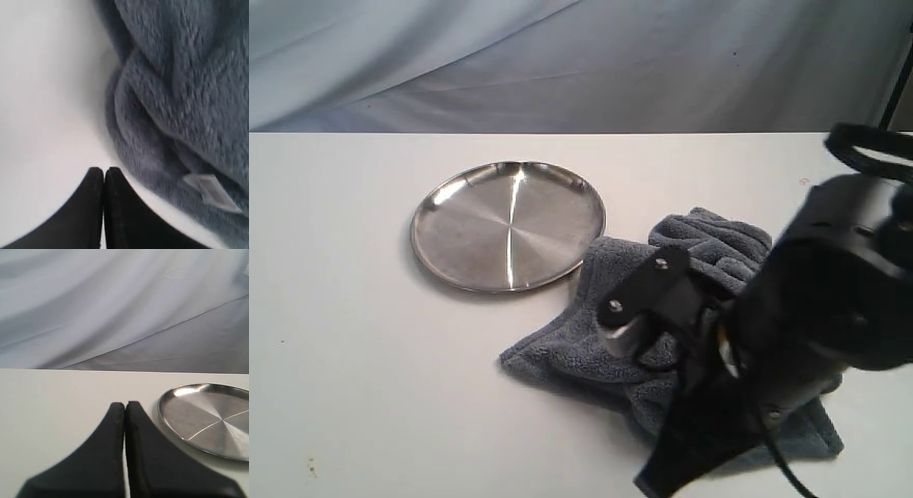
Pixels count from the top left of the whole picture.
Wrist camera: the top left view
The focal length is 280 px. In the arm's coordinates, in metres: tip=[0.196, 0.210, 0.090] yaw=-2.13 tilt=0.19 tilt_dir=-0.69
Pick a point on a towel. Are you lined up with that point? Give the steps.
Towel: at (191, 84)
Where the gripper would land: (97, 145)
Error right in the image: about 0.041 m
Error up in the image: about 0.051 m
Image right, in the arm's axes = (cos(yaw), sin(yaw)) = (cos(-2.13), sin(-2.13)) = (-0.531, -0.848)
Image up, in the arm's axes = (-sin(yaw), cos(yaw)) = (0.848, -0.531)
Move = error right * image right + error up * image up = 0.041 * (-0.531, -0.848) + 0.051 * (0.848, -0.531) = (0.021, -0.062) m
Target = tip + move = (0.196, 0.210) + (0.021, -0.062) = (0.217, 0.148) m
Length of the move = sqrt(0.021^2 + (-0.062)^2) = 0.065 m
Lined up (within 0.02 m)? 0.065 >= 0.02, so no
